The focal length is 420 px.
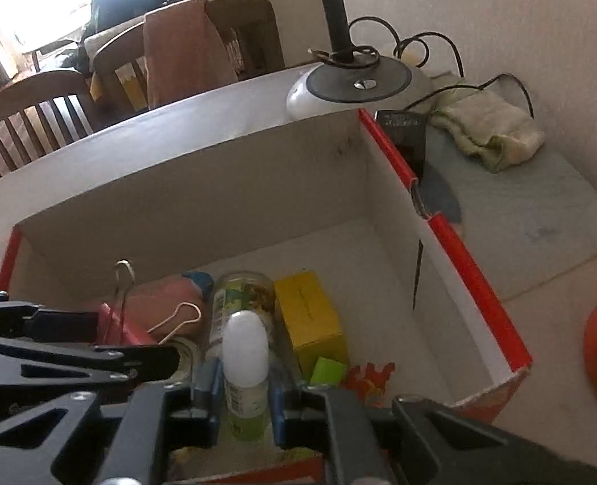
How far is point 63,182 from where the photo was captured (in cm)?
49.9

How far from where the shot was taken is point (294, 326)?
0.248m

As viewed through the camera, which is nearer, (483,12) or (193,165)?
(193,165)

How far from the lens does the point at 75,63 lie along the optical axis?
76.65 inches

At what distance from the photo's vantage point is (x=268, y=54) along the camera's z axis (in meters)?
0.952

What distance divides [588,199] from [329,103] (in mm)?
285

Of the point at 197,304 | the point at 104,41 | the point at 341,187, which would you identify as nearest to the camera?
the point at 197,304

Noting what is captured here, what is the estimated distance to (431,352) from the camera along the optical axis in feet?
0.876

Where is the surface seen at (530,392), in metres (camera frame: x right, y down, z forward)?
(0.154, 0.093, 0.236)

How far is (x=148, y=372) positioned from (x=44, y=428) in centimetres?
10.7

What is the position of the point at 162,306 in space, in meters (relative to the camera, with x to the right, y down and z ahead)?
(-0.092, 0.043, 0.277)

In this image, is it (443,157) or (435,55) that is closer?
(443,157)

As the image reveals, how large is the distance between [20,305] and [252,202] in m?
0.185

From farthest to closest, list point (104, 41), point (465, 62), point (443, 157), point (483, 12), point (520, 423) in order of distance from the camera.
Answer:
point (104, 41) > point (465, 62) > point (483, 12) > point (443, 157) > point (520, 423)

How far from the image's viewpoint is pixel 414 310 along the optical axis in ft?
0.935

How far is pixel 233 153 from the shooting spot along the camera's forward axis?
0.952 ft

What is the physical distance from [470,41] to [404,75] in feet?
0.596

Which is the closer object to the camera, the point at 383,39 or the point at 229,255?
the point at 229,255

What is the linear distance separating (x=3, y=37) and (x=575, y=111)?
16.396ft

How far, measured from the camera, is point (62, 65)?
6.740 feet

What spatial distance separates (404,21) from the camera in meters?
0.687

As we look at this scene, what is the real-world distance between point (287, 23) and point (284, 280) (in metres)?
1.921

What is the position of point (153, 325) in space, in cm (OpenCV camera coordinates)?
(-9.6, 5.5, 26.9)
